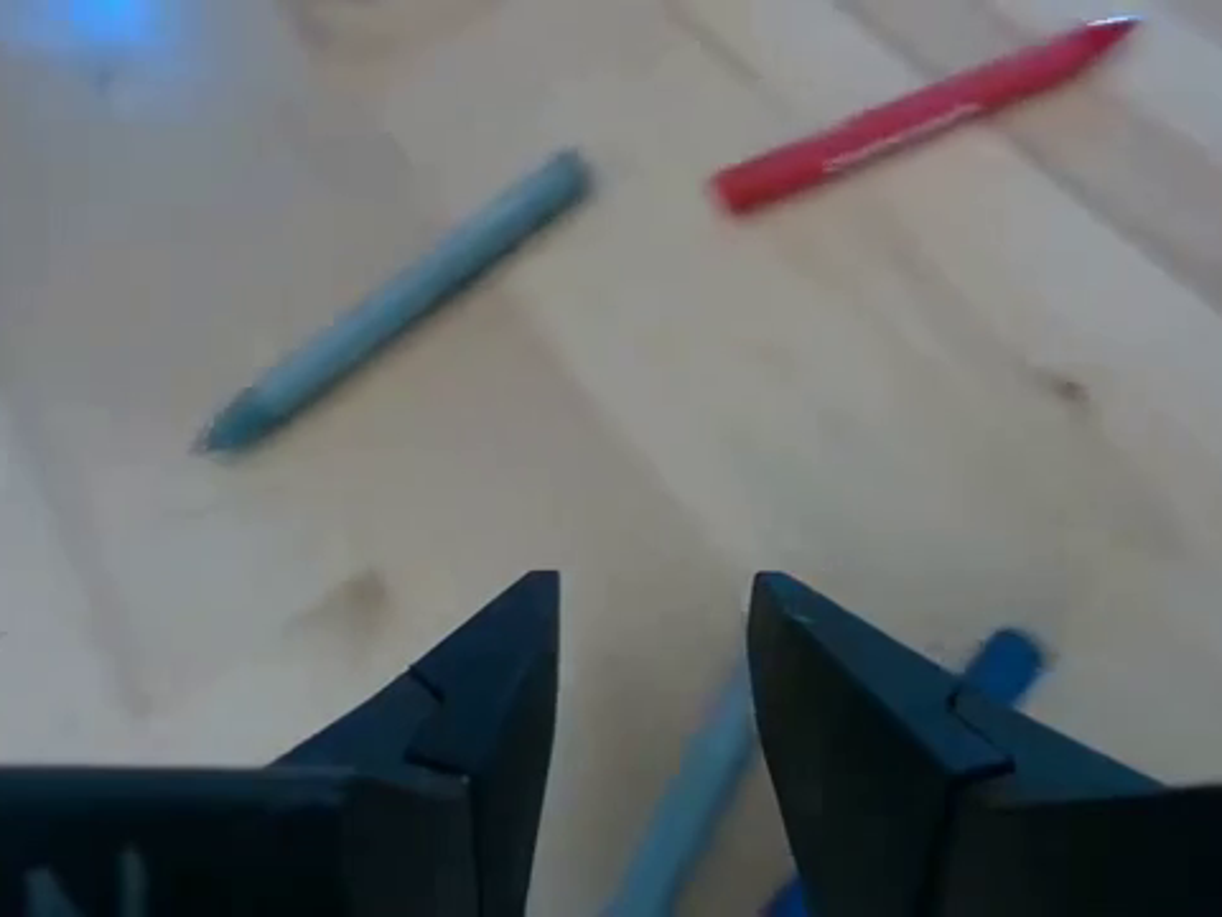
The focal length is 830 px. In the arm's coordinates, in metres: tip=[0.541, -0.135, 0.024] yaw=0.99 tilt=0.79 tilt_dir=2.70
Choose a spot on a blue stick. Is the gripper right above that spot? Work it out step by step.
Blue stick: at (693, 790)
Spot straight below the gripper: (670, 644)
Gap right in the picture ≈ 0.002 m
Gap up in the picture ≈ -0.021 m
Picture right, in the arm's axes = (cos(yaw), sin(yaw)) = (cos(0.99), sin(0.99)) = (0.549, 0.836)
Picture up, in the arm's axes = (-sin(yaw), cos(yaw)) = (-0.836, 0.549)
Move = gap right * picture right + gap up * picture up = 0.002 * (0.549, 0.836) + (-0.021) * (-0.836, 0.549) = (0.019, -0.010) m
Goal = tip + move = (0.541, -0.135) + (0.019, -0.010) = (0.560, -0.145) m
Length of the move = sqrt(0.019^2 + (-0.010)^2) = 0.021 m
Lined up (within 0.02 m)? 0.021 >= 0.02, so no
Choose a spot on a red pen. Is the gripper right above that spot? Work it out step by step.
Red pen: at (922, 113)
Spot straight below the gripper: (670, 644)
Gap right in the picture ≈ 0.053 m
Gap up in the picture ≈ 0.098 m
Picture right, in the arm's axes = (cos(yaw), sin(yaw)) = (cos(0.99), sin(0.99)) = (0.549, 0.836)
Picture up, in the arm's axes = (-sin(yaw), cos(yaw)) = (-0.836, 0.549)
Move = gap right * picture right + gap up * picture up = 0.053 * (0.549, 0.836) + 0.098 * (-0.836, 0.549) = (-0.053, 0.098) m
Goal = tip + move = (0.541, -0.135) + (-0.053, 0.098) = (0.488, -0.037) m
Length of the move = sqrt((-0.053)^2 + 0.098^2) = 0.111 m
Lined up (within 0.02 m)? 0.111 >= 0.02, so no
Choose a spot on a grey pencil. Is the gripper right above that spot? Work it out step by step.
Grey pencil: at (395, 301)
Spot straight below the gripper: (670, 644)
Gap right in the picture ≈ -0.048 m
Gap up in the picture ≈ 0.063 m
Picture right, in the arm's axes = (cos(yaw), sin(yaw)) = (cos(0.99), sin(0.99)) = (0.549, 0.836)
Picture up, in the arm's axes = (-sin(yaw), cos(yaw)) = (-0.836, 0.549)
Move = gap right * picture right + gap up * picture up = -0.048 * (0.549, 0.836) + 0.063 * (-0.836, 0.549) = (-0.079, -0.006) m
Goal = tip + move = (0.541, -0.135) + (-0.079, -0.006) = (0.462, -0.141) m
Length of the move = sqrt((-0.079)^2 + (-0.006)^2) = 0.079 m
Lined up (within 0.02 m)? 0.079 >= 0.02, so no
